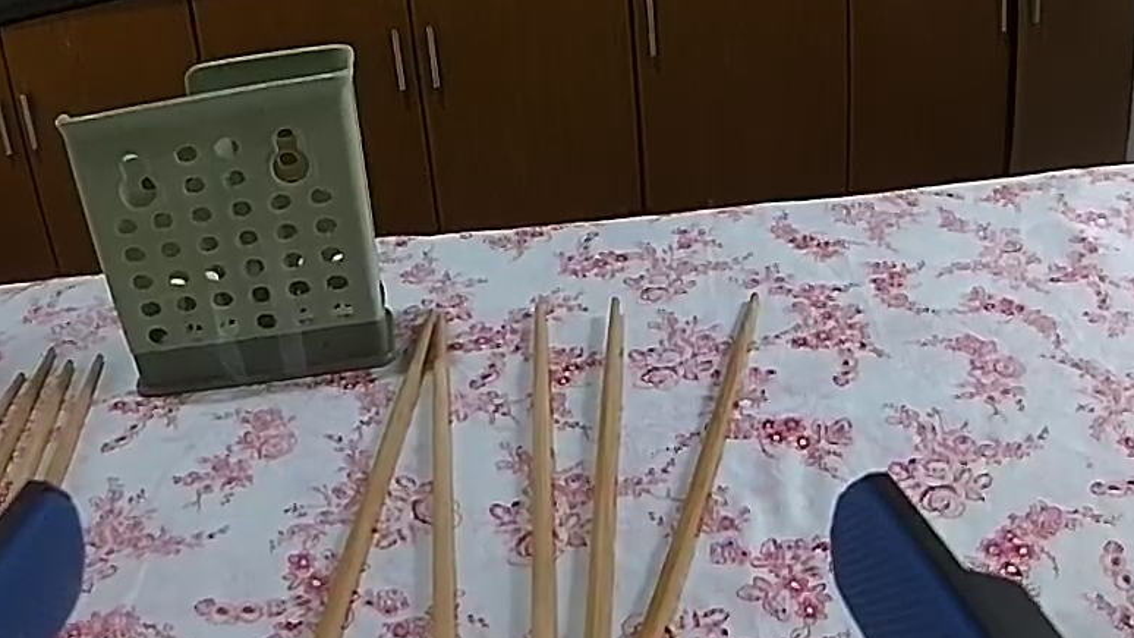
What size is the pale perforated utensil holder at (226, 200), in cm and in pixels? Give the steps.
Physical size ~ 15.1 cm
Opposite edges: (201, 64), (247, 383)
Size in pixels = sqrt((247 - 201)**2 + (383 - 64)**2) = 322 px
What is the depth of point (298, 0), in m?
1.447
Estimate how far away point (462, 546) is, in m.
0.298
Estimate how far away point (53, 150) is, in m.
1.526
